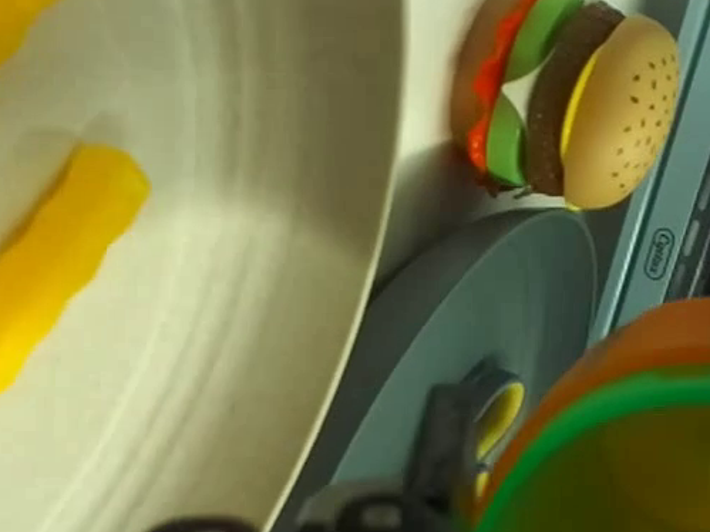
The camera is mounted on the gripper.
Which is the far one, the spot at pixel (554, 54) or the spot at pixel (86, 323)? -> the spot at pixel (554, 54)
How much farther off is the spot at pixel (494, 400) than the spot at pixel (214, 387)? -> around 178 millimeters
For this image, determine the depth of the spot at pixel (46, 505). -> around 231 millimeters
